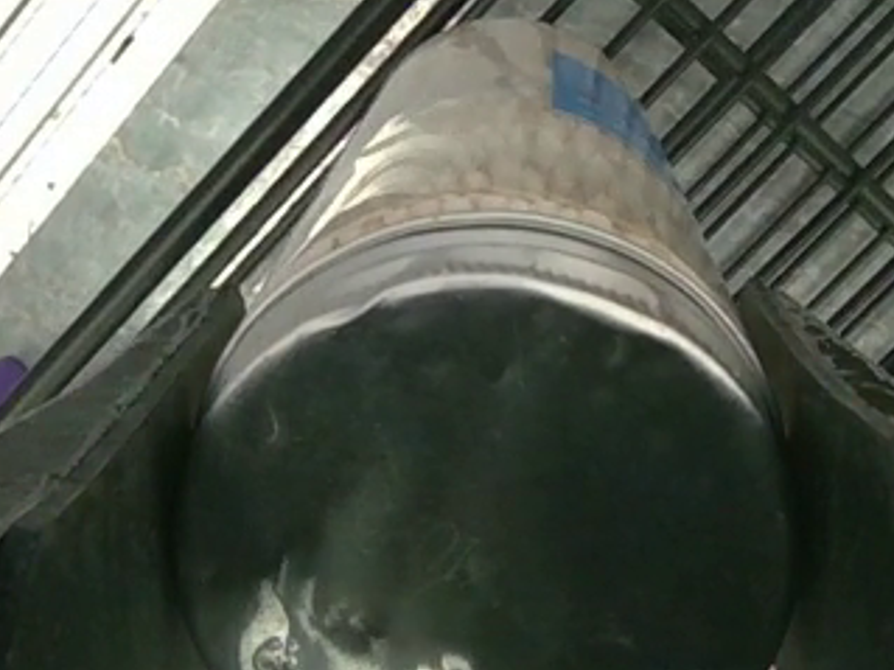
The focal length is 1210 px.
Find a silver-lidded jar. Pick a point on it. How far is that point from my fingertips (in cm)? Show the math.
Where the fingertips would meet: pixel (494, 320), depth ≈ 14.9 cm
Silver-lidded jar: pixel (489, 494), depth ≈ 10.3 cm
Forward = object depth - fingertip depth = 10.3 - 14.9 = -4.6 cm
Right of the fingertips ≈ 0.0 cm
Down from the fingertips ≈ 0.9 cm
Distance = √(forward² + right² + down²) = √((-4.6)² + 0.0² + 0.9²) = 4.7 cm
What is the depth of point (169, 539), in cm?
10.4
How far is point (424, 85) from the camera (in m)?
0.173
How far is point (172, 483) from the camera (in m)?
0.104
